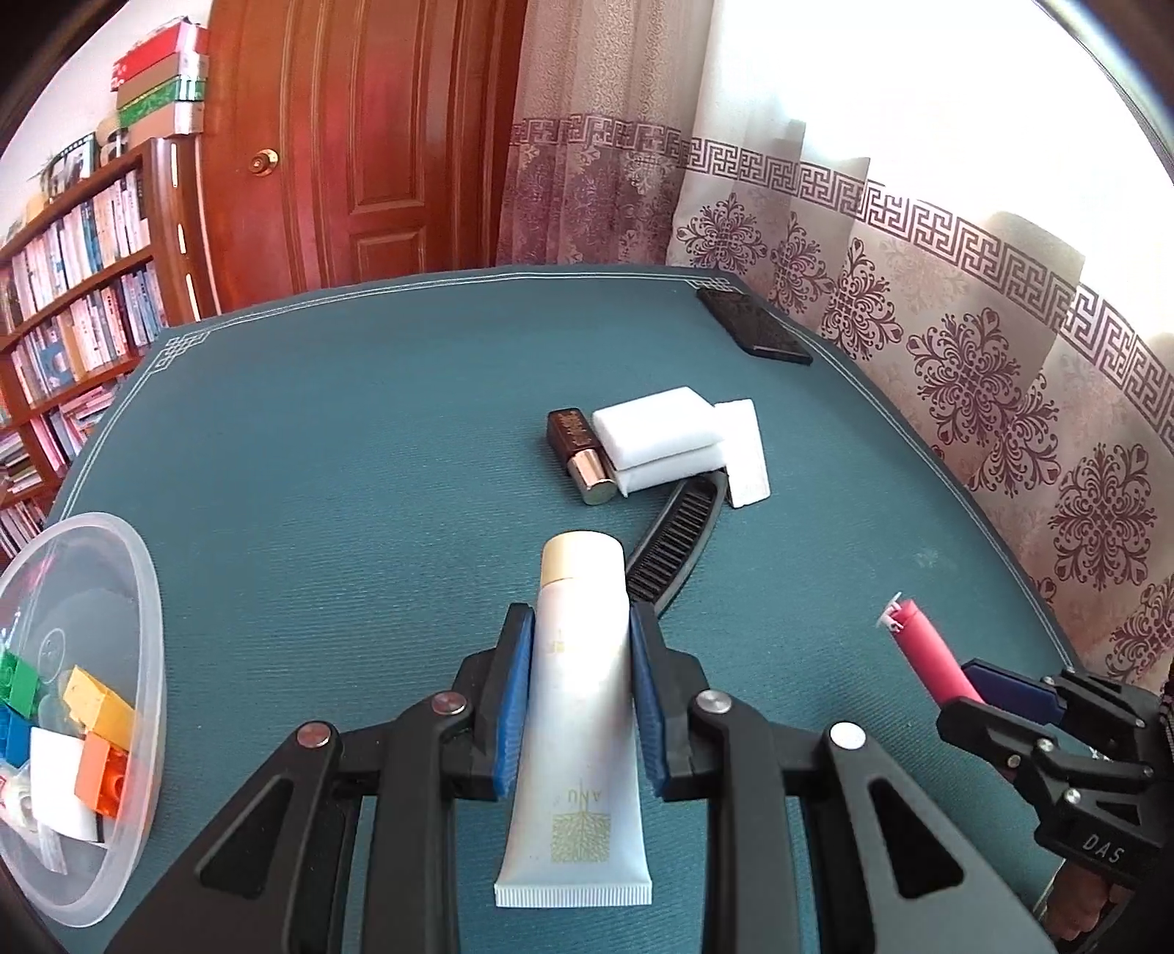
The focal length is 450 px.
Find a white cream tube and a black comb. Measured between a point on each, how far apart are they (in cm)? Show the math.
White cream tube: pixel (577, 833), depth: about 8.1 cm
Black comb: pixel (658, 568), depth: about 19.2 cm
Difference across the image: about 5.7 cm
Depth difference = 19.2 - 8.1 = 11.1 cm
Distance = sqrt(difference across the image^2 + depth difference^2) = sqrt(5.7^2 + 11.1^2) = 12.5 cm
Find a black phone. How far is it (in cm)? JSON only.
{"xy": [752, 326], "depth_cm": 41.4}
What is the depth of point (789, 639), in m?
0.186
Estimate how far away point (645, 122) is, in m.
0.448
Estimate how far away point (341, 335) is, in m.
0.343
